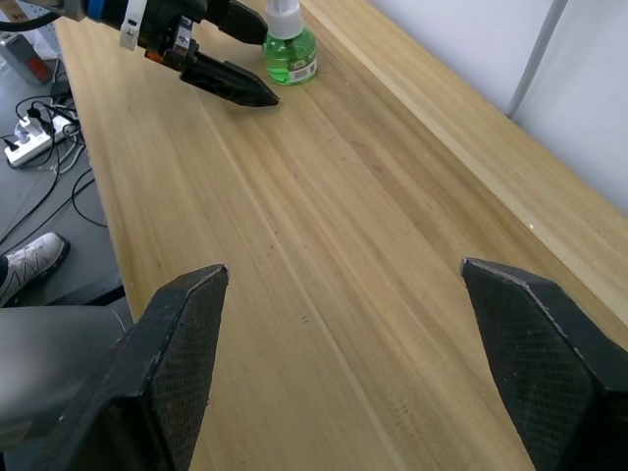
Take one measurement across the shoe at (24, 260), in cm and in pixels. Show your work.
Actual size ≈ 8.2 cm
Edge pixels: (17, 250), (37, 278)
Apparent size = √((37 − 17)² + (278 − 250)²) = 34 px
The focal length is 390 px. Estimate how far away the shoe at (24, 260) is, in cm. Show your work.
Distance from the camera = focal length × actual size / apparent size = 390 × 8.2 / 34 = 94.1 cm
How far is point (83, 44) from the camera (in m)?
0.42
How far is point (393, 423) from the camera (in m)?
0.20
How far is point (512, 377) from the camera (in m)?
0.08
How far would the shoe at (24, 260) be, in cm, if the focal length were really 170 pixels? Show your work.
Distance from the camera = focal length × actual size / apparent size = 170 × 8.2 / 34 = 41.0 cm
